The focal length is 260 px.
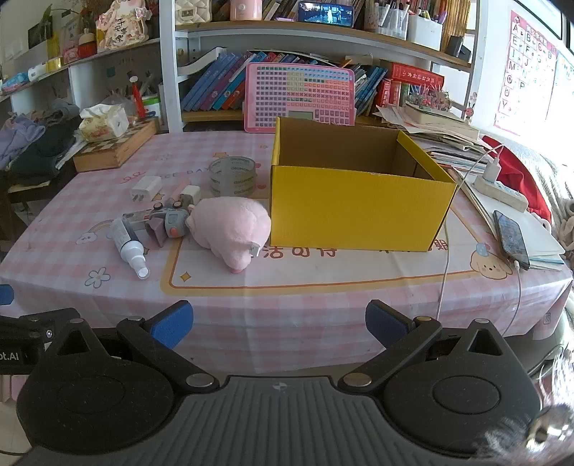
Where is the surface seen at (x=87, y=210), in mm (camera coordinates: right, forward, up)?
(-361, 416, 54)

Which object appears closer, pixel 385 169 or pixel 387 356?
pixel 387 356

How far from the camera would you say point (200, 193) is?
0.44m

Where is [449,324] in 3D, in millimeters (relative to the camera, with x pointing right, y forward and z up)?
(243, 308, -122)

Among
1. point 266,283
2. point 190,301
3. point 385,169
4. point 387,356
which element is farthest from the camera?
point 385,169

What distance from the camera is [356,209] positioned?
0.32 metres

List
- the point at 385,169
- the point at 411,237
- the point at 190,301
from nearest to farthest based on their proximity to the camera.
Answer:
1. the point at 190,301
2. the point at 411,237
3. the point at 385,169

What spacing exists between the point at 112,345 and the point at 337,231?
0.989 ft

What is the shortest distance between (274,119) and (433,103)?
1.790 feet

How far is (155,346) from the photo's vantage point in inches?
2.71

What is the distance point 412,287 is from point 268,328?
18.8 cm

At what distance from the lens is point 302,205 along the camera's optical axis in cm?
31.5

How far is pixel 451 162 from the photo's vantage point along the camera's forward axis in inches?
22.86

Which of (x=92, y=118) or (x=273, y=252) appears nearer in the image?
(x=273, y=252)

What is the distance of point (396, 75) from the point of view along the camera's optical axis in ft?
2.32

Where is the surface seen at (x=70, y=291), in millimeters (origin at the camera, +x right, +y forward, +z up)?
(-278, 277, -72)

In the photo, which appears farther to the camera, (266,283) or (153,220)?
(153,220)

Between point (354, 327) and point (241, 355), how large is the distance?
150 millimetres

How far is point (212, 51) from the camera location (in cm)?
61.5

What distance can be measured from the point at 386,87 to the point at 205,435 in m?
0.94

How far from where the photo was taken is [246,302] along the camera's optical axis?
290mm

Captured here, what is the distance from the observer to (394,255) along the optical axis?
0.35 meters

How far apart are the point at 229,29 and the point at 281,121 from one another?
43.6 cm
